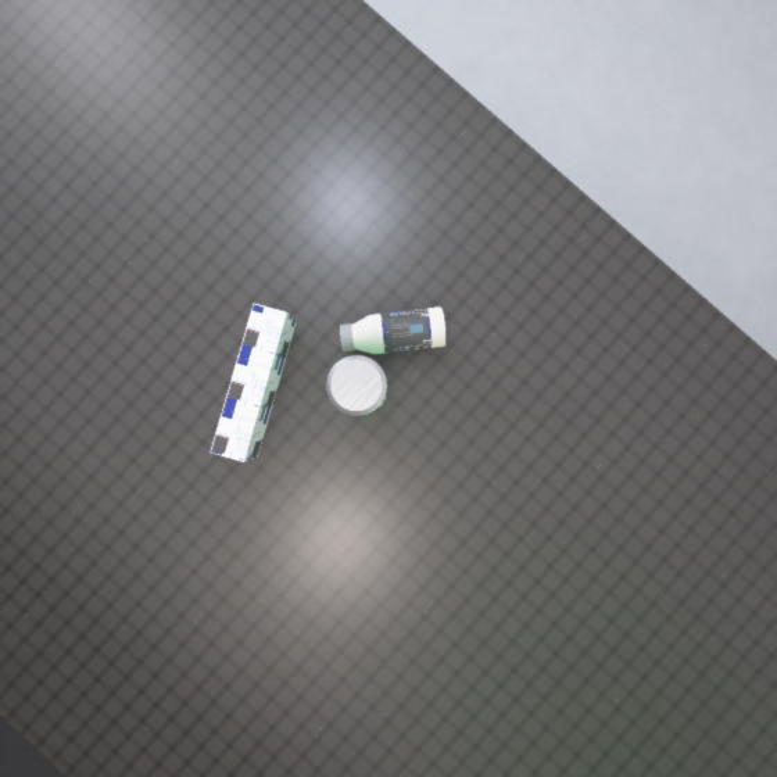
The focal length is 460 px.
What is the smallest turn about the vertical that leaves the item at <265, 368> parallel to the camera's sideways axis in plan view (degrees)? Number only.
74
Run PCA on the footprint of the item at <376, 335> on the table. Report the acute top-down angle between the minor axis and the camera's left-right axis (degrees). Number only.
84
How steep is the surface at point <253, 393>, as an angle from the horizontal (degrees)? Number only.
0
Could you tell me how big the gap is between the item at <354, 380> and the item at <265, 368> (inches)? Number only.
3
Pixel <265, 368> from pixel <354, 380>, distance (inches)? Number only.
5
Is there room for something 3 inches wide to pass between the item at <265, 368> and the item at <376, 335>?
no
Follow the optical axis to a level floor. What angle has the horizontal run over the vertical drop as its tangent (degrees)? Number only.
2
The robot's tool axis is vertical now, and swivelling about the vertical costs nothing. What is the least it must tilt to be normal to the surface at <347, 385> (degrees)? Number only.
0
